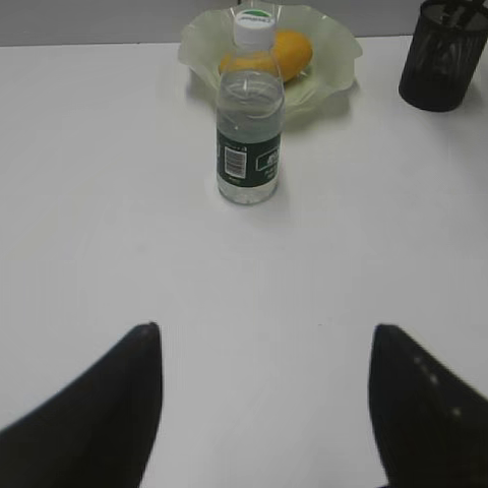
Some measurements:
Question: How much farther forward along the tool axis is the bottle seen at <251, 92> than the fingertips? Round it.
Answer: 30 cm from the fingertips.

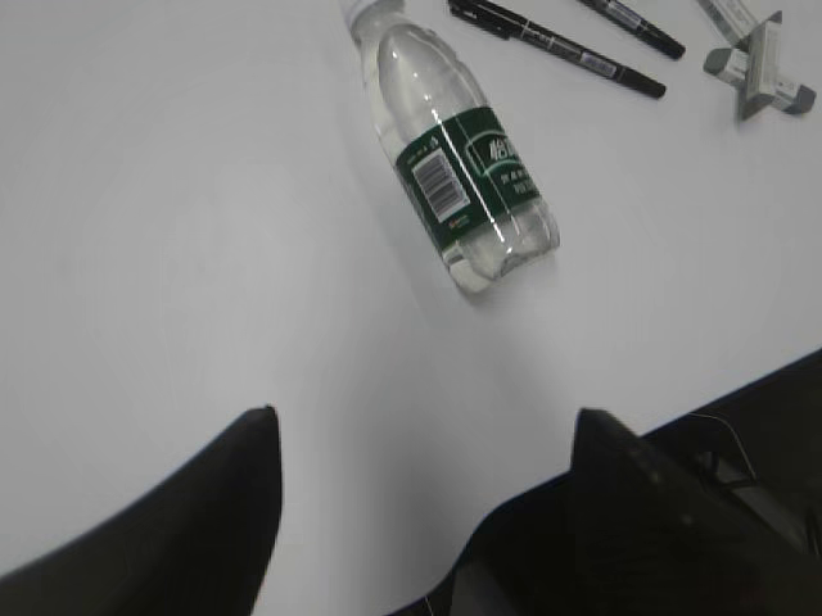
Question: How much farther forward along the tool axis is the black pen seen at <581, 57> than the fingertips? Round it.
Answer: 29 cm from the fingertips.

